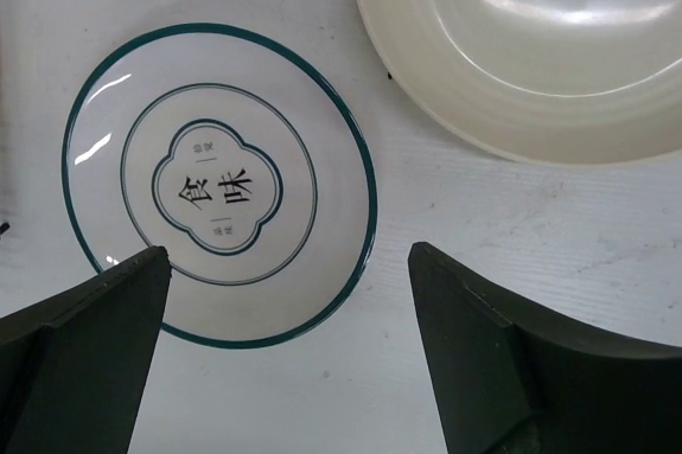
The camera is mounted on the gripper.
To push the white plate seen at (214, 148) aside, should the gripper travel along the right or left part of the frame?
left
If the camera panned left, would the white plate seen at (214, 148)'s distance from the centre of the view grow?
no
